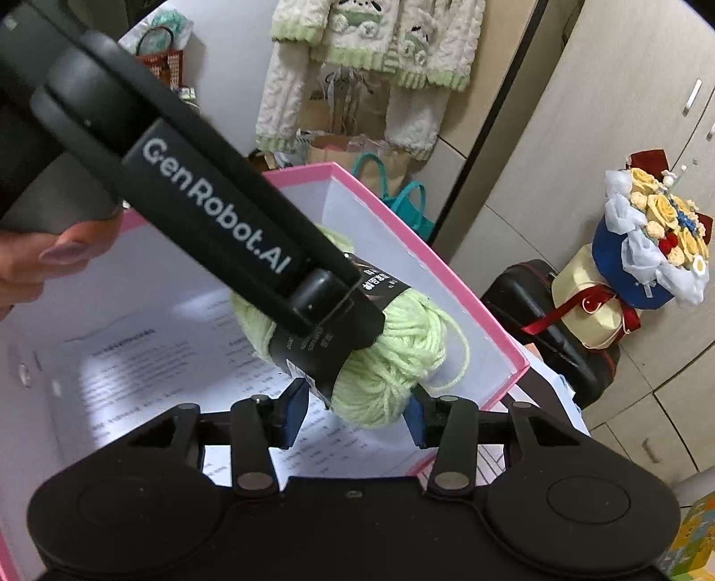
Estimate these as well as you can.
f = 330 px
depth at the surface at (326,421) = 234 mm
depth at the surface at (231,48) = 940 mm
depth at the surface at (522,254) = 812 mm
depth at the surface at (161,305) = 236 mm
depth at the surface at (613,297) = 475 mm
depth at the surface at (541,61) = 563 mm
the surface at (500,348) → the surface at (522,254) length = 754 mm
